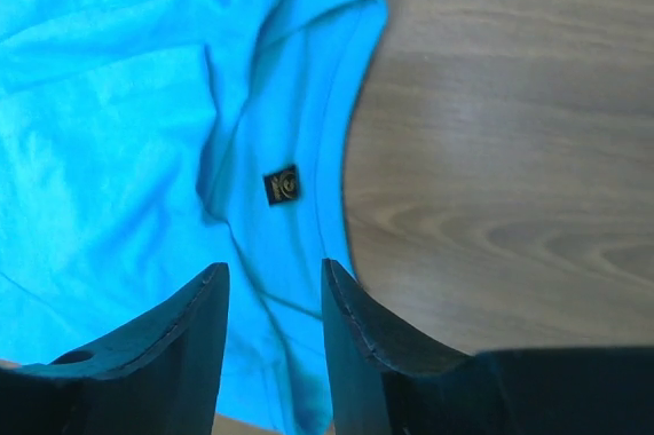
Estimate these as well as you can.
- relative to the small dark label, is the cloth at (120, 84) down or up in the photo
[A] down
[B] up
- B
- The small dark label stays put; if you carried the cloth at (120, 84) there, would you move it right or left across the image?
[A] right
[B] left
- A
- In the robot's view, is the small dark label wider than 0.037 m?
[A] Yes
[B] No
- B
